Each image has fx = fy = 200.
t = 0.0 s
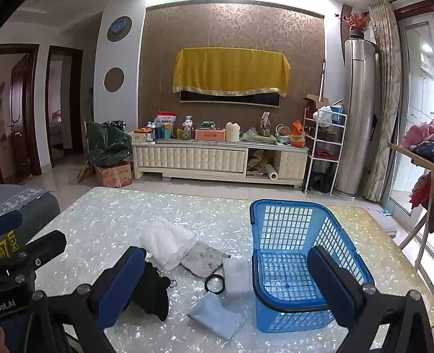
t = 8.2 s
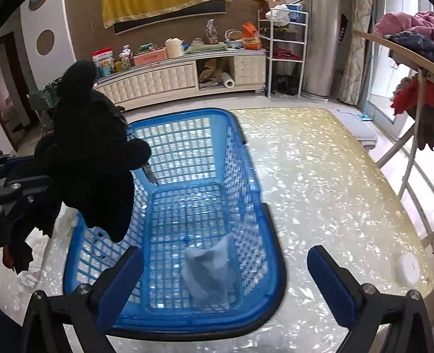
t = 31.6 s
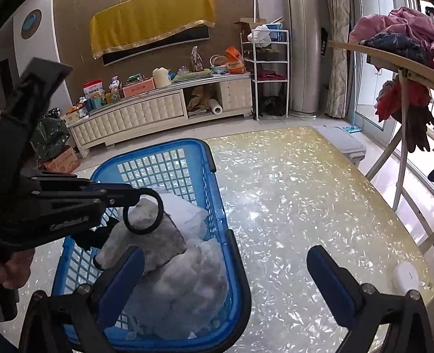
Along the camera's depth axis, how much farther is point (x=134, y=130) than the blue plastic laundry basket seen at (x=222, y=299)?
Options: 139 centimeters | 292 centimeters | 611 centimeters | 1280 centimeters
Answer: 139 centimeters
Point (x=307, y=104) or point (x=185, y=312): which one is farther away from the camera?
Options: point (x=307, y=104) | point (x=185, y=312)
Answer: point (x=307, y=104)
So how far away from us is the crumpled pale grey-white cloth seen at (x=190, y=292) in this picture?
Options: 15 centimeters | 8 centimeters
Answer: 15 centimeters
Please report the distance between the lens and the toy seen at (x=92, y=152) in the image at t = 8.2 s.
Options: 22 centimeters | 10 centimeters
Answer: 10 centimeters
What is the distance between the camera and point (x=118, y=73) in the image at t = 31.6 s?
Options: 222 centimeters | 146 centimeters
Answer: 146 centimeters
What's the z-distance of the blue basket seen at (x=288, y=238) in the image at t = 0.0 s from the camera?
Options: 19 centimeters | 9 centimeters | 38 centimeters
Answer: 38 centimeters
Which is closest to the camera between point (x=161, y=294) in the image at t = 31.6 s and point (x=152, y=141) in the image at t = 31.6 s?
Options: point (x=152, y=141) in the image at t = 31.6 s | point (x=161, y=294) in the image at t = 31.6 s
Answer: point (x=161, y=294) in the image at t = 31.6 s
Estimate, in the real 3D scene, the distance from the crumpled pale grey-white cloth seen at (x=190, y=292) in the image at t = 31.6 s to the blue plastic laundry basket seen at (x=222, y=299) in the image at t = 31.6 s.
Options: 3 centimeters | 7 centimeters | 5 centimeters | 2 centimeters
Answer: 3 centimeters
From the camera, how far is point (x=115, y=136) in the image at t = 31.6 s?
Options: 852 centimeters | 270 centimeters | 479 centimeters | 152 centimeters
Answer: 152 centimeters
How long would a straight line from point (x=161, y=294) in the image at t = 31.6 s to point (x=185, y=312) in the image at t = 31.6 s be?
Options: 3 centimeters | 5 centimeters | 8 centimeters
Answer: 3 centimeters
